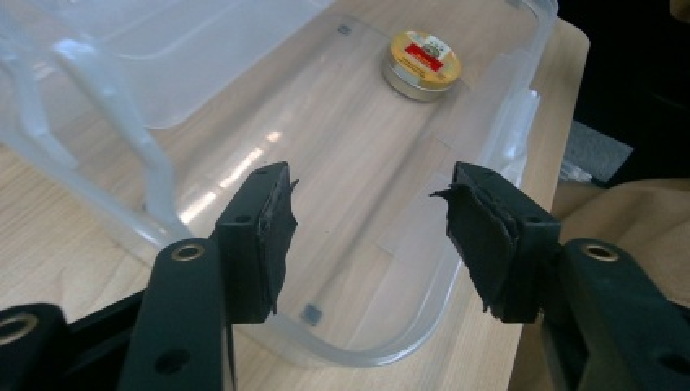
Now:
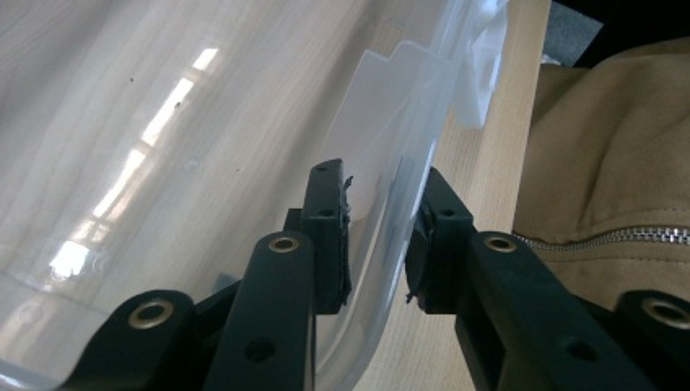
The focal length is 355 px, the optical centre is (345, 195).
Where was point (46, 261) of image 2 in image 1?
hidden
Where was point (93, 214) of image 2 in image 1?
hidden
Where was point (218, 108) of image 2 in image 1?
[318, 187]
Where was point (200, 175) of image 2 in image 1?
[301, 232]
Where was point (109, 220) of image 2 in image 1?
hidden
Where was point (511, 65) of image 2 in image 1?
[535, 180]
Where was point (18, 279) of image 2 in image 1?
hidden
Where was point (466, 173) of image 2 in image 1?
hidden
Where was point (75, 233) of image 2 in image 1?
hidden
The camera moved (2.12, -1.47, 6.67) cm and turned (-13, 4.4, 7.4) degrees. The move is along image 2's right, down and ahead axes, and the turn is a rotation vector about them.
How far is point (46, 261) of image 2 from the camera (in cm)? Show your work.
Match in image 1: hidden, so can't triangulate
Depth ≈ 14.1 cm
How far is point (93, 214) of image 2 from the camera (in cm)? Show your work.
Match in image 1: hidden, so can't triangulate
Depth ≈ 15.1 cm
